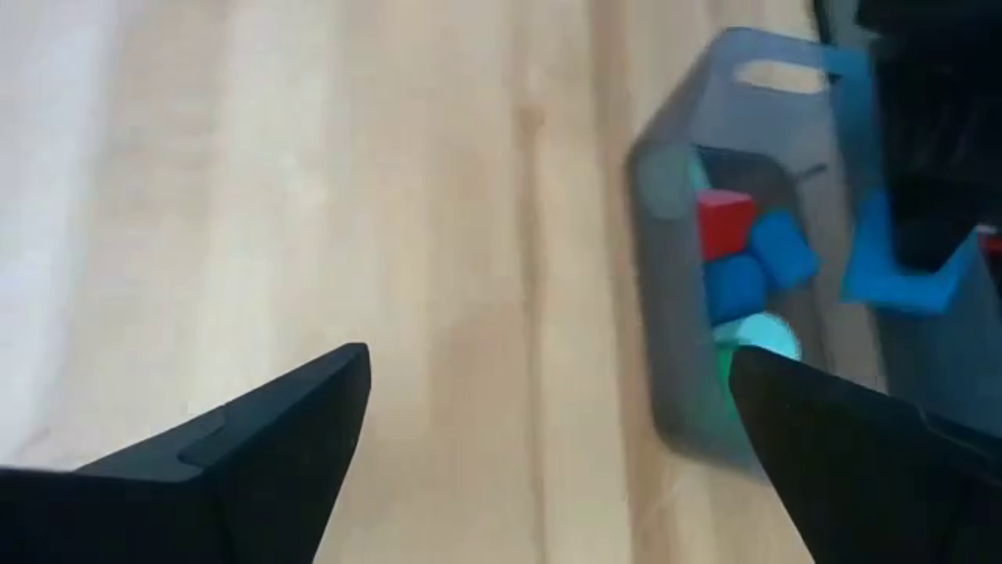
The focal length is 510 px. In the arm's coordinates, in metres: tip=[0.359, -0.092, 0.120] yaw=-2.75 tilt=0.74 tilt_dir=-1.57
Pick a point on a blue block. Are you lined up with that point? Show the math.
Blue block: at (777, 245)
Where the gripper would land if it went straight down: (434, 417)
Offset right in the image ≈ 0.172 m
Offset up in the image ≈ 0.090 m
Image right, in the arm's axes = (cos(yaw), sin(yaw)) = (cos(-2.75), sin(-2.75)) = (-0.924, -0.382)
Image up, in the arm's axes = (-sin(yaw), cos(yaw)) = (0.382, -0.924)
Move = offset right * image right + offset up * image up = 0.172 * (-0.924, -0.382) + 0.090 * (0.382, -0.924) = (-0.125, -0.149) m
New position = tip + move = (0.359, -0.092) + (-0.125, -0.149) = (0.234, -0.241) m
Distance to move = sqrt((-0.125)^2 + (-0.149)^2) = 0.194 m
Lined up (within 0.02 m)? 0.194 >= 0.02, so no
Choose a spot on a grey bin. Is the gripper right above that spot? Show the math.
Grey bin: at (785, 146)
Where the gripper would land if it went straight down: (434, 417)
Offset right in the image ≈ 0.210 m
Offset up in the image ≈ 0.168 m
Image right, in the arm's axes = (cos(yaw), sin(yaw)) = (cos(-2.75), sin(-2.75)) = (-0.924, -0.382)
Image up, in the arm's axes = (-sin(yaw), cos(yaw)) = (0.382, -0.924)
Move = offset right * image right + offset up * image up = 0.210 * (-0.924, -0.382) + 0.168 * (0.382, -0.924) = (-0.130, -0.235) m
New position = tip + move = (0.359, -0.092) + (-0.130, -0.235) = (0.229, -0.327) m
Distance to move = sqrt((-0.130)^2 + (-0.235)^2) = 0.269 m
Lined up (within 0.02 m)? 0.269 >= 0.02, so no
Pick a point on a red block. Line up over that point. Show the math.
Red block: at (728, 210)
Where the gripper would land if it went straight down: (434, 417)
Offset right in the image ≈ 0.136 m
Offset up in the image ≈ 0.101 m
Image right, in the arm's axes = (cos(yaw), sin(yaw)) = (cos(-2.75), sin(-2.75)) = (-0.924, -0.382)
Image up, in the arm's axes = (-sin(yaw), cos(yaw)) = (0.382, -0.924)
Move = offset right * image right + offset up * image up = 0.136 * (-0.924, -0.382) + 0.101 * (0.382, -0.924) = (-0.087, -0.145) m
New position = tip + move = (0.359, -0.092) + (-0.087, -0.145) = (0.272, -0.237) m
Distance to move = sqrt((-0.087)^2 + (-0.145)^2) = 0.169 m
Lined up before moving (within 0.02 m)? 0.169 >= 0.02, so no
